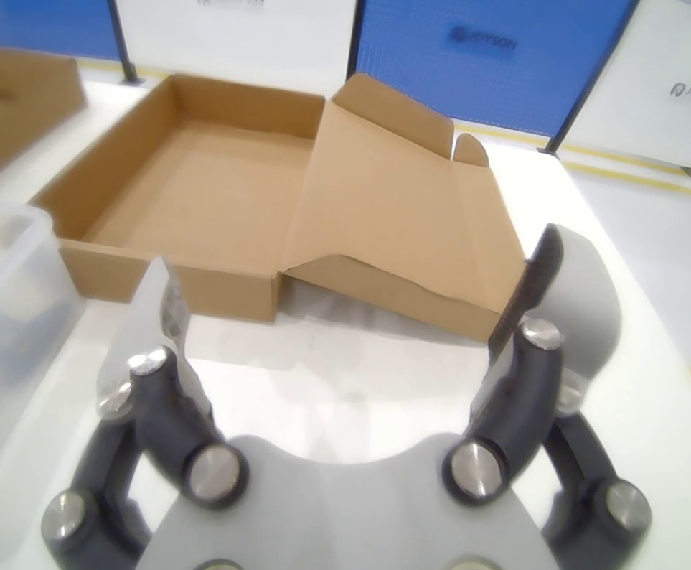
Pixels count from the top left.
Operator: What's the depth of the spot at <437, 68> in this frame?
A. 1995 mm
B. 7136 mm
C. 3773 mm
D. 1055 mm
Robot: A. 1995 mm
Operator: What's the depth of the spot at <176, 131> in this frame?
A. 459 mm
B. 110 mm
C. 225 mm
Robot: A. 459 mm
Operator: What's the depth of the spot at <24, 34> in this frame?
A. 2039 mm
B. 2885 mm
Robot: A. 2039 mm
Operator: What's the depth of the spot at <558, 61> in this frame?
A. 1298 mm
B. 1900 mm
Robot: B. 1900 mm
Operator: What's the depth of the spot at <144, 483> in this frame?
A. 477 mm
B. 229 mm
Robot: B. 229 mm
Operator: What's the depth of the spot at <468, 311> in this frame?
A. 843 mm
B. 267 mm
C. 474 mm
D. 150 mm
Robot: B. 267 mm
